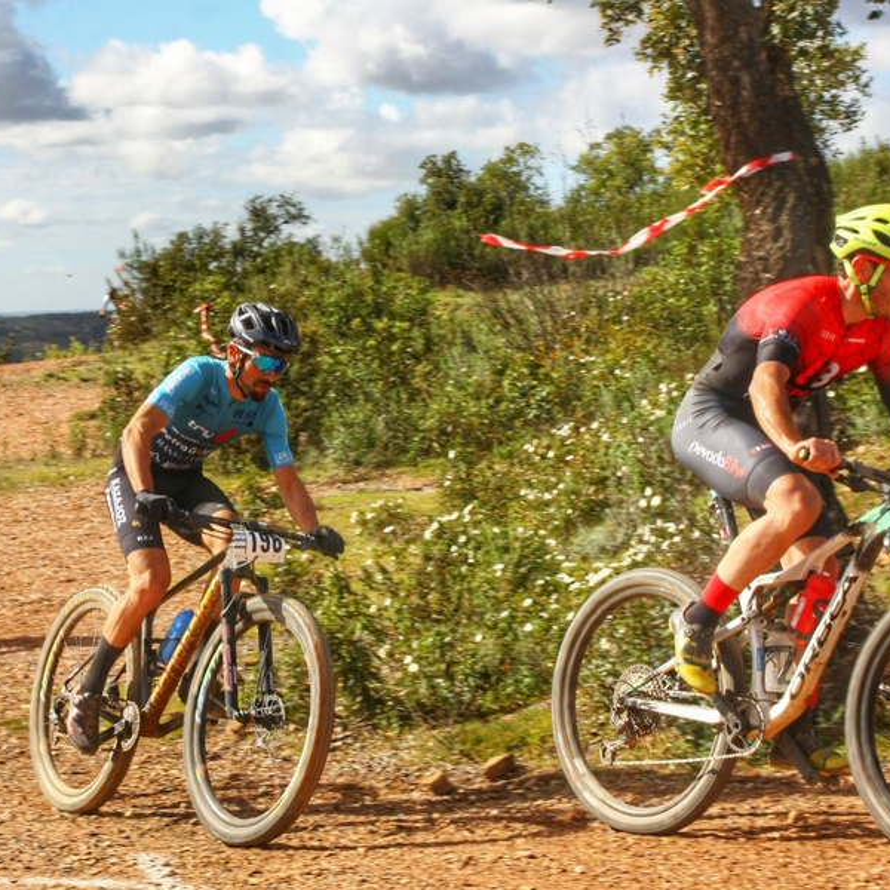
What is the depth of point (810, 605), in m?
4.797
